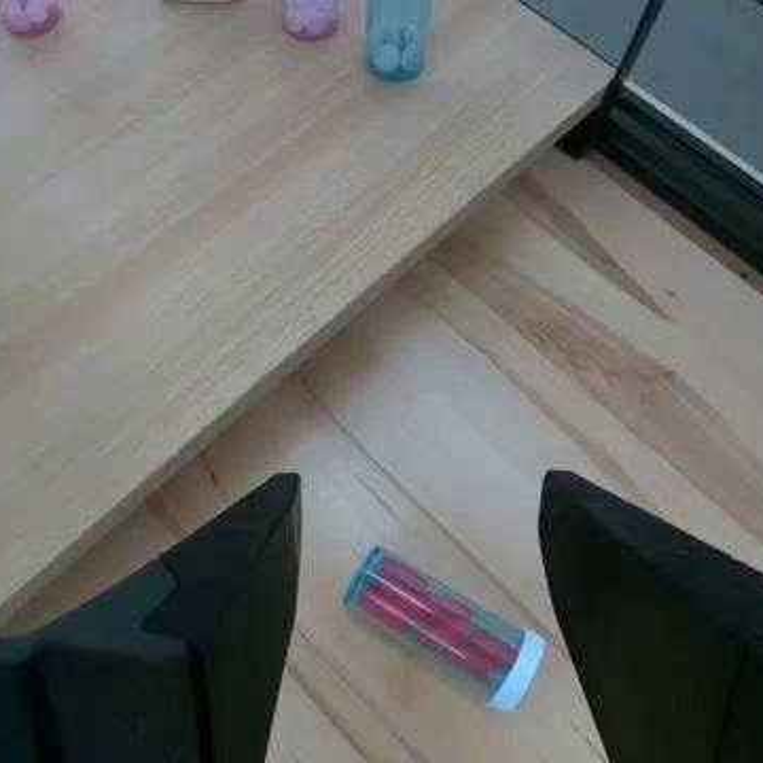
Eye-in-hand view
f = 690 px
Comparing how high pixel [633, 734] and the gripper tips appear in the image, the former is lower.
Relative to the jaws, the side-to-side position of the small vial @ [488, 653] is 30 millimeters right.
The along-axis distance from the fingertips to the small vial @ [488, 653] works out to 77 millimeters.
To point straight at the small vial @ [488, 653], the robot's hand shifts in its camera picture down.
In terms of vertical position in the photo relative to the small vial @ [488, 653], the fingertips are further up.
